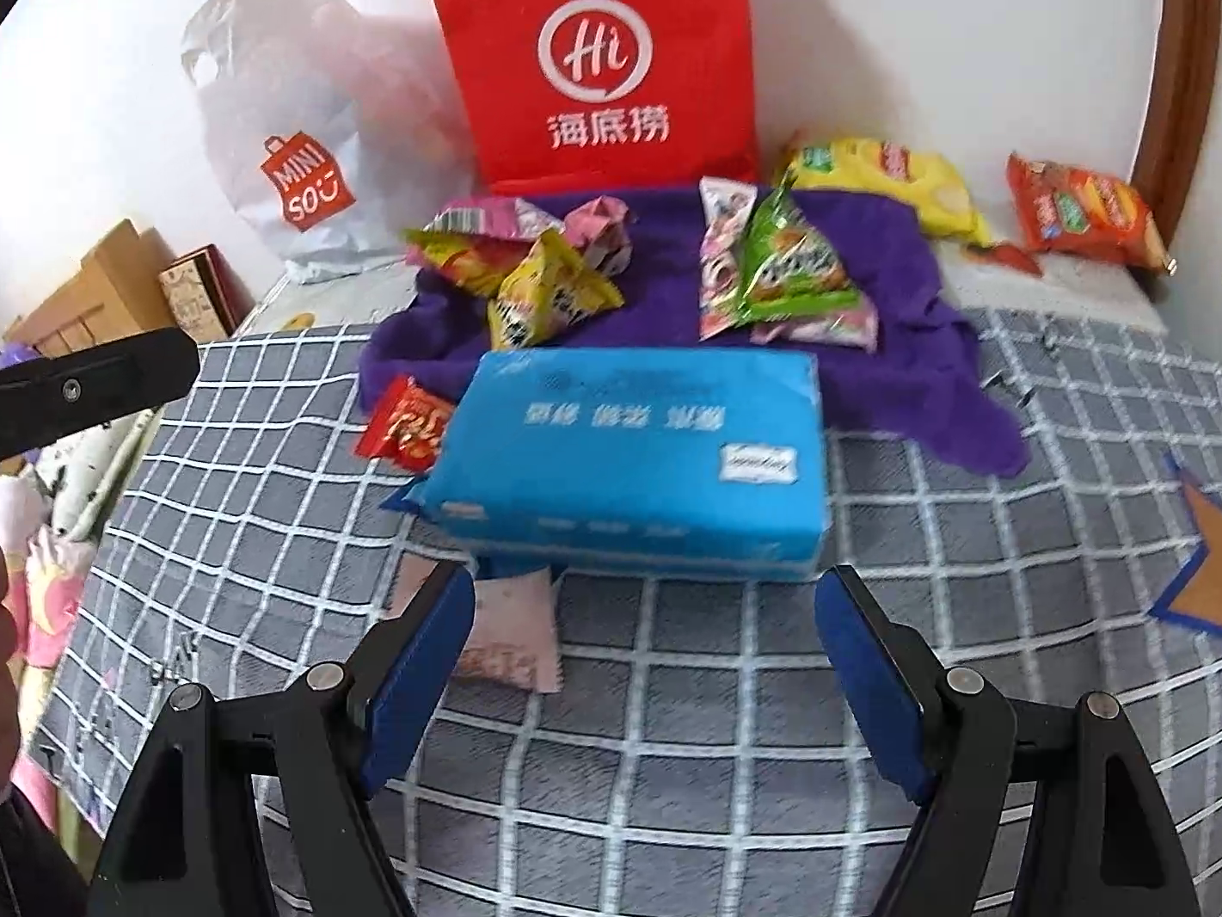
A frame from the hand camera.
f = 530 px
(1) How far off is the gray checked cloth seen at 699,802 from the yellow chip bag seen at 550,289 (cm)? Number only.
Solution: 26.8
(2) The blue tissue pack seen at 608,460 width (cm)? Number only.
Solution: 9.5
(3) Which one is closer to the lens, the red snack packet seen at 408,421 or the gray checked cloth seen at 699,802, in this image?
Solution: gray checked cloth
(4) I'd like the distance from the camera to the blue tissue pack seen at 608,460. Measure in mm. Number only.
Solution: 194
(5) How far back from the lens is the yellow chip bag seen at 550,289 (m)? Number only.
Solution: 0.298
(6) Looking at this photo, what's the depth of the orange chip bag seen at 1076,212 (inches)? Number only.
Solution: 13.3
